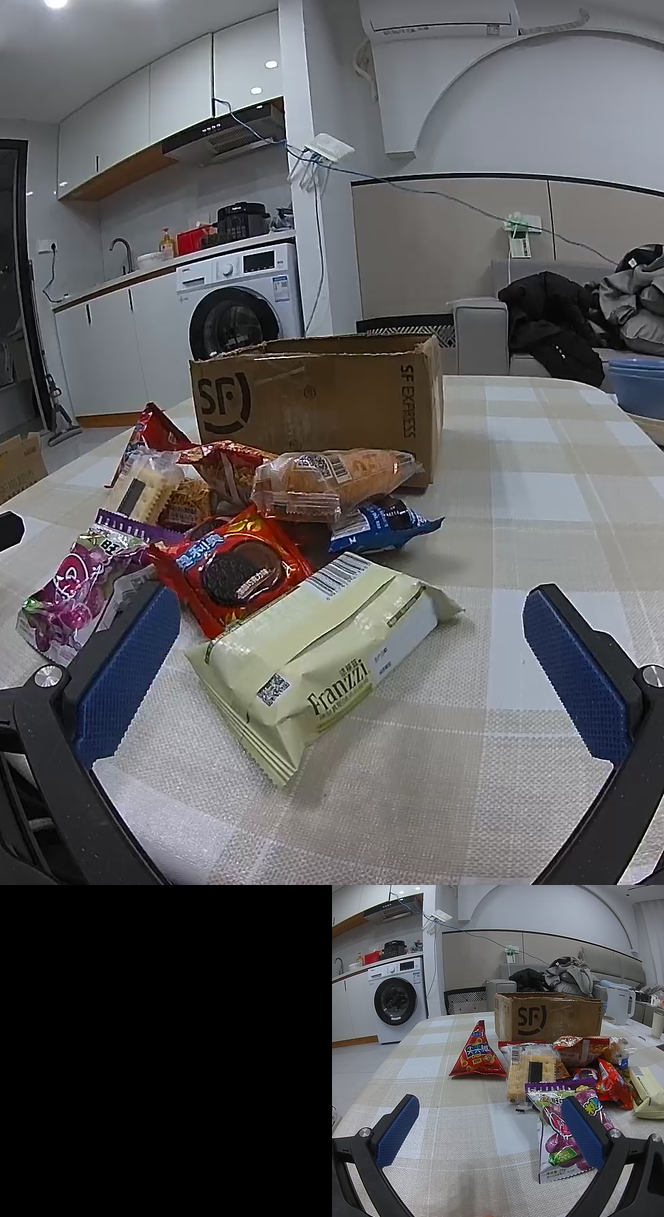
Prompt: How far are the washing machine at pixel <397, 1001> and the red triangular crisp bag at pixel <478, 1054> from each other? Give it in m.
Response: 1.959

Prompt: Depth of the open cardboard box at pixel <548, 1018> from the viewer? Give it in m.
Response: 0.333

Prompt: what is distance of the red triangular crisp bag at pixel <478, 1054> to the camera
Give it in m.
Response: 0.296

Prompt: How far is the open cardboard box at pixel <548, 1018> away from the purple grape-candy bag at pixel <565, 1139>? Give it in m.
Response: 0.245

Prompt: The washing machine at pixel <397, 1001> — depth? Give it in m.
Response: 1.743

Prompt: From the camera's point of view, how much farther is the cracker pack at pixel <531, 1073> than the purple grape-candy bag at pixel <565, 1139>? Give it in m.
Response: 0.086

